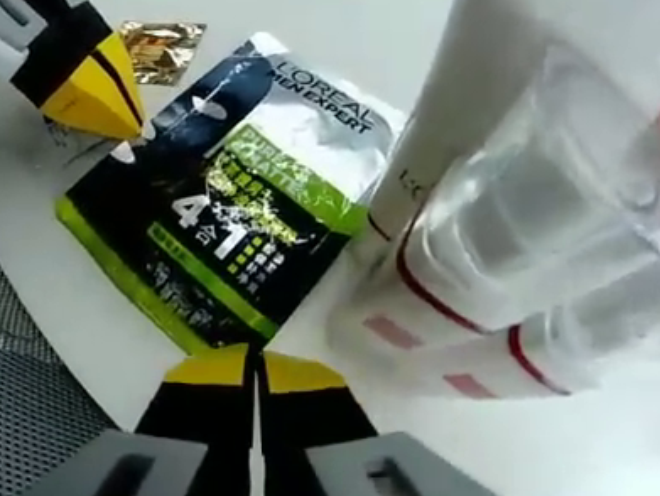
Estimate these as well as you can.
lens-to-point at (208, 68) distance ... 6.9 in
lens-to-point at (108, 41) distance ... 4.6 in
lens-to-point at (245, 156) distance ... 6.1 in
